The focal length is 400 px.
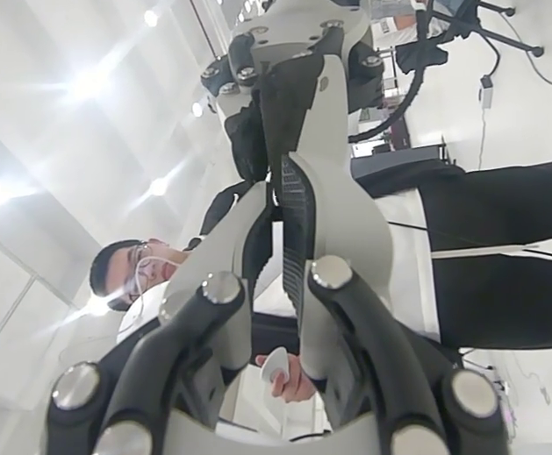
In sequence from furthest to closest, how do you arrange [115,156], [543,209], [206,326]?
1. [115,156]
2. [543,209]
3. [206,326]

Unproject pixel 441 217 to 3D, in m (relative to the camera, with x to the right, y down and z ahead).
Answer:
(0.344, -0.027, 0.814)

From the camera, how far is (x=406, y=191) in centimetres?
85.7

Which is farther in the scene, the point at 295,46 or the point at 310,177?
the point at 295,46

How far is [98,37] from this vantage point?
4331mm

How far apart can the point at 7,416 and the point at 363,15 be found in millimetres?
4897

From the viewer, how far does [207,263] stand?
103mm

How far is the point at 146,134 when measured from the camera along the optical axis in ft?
16.32

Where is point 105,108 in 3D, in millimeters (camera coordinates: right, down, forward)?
(-2001, -1429, 4419)

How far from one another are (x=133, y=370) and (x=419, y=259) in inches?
31.96

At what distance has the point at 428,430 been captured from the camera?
0.216ft

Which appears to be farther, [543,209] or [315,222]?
[543,209]

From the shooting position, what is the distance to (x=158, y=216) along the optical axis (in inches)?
202.84

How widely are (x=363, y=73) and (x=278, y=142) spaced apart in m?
0.08

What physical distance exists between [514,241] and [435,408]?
85.2cm

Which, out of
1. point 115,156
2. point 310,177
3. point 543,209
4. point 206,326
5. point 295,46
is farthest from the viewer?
point 115,156

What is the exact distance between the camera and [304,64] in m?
0.15

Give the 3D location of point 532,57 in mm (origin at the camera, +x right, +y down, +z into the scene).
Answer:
(1441, -969, 2086)

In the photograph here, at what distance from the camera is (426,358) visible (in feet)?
0.26

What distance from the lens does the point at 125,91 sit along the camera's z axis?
15.428ft

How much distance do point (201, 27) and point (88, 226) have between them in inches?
140.84

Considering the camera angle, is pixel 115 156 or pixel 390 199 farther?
pixel 115 156
